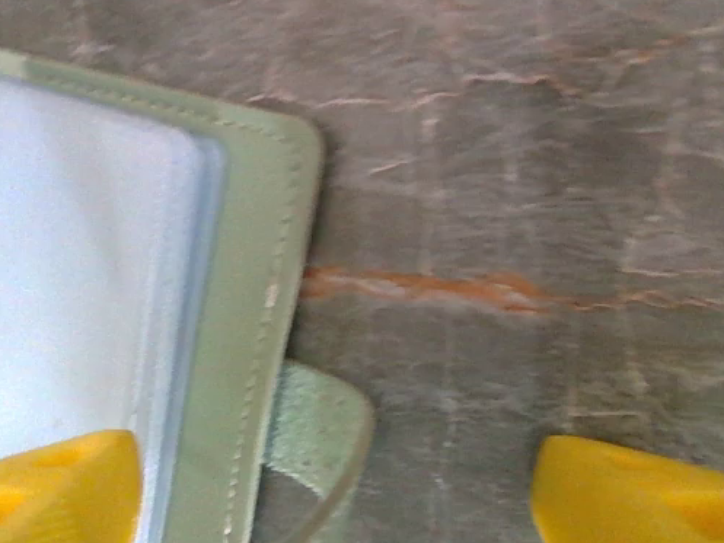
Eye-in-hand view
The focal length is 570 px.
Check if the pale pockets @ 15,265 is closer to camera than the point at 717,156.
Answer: No.
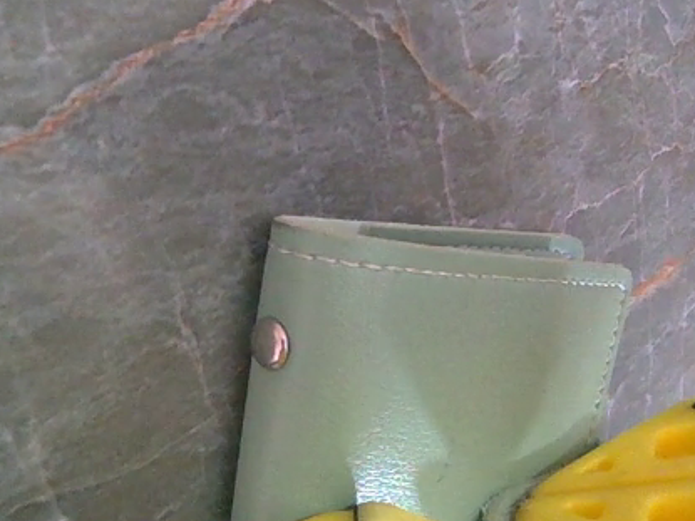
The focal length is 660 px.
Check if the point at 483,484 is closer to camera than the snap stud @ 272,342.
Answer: No.
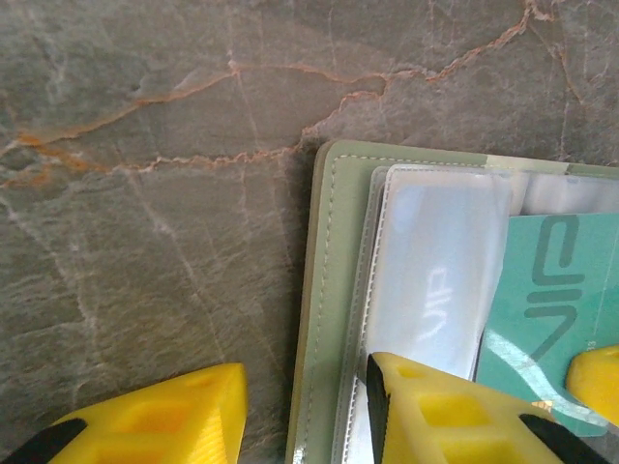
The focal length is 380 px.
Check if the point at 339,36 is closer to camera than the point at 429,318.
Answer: Yes.
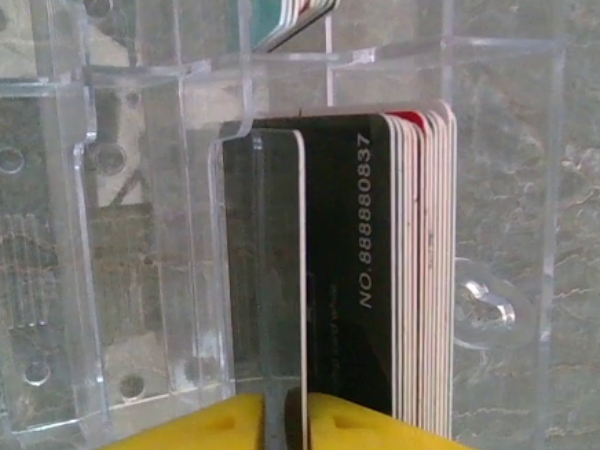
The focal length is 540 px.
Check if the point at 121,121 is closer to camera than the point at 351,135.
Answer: No.
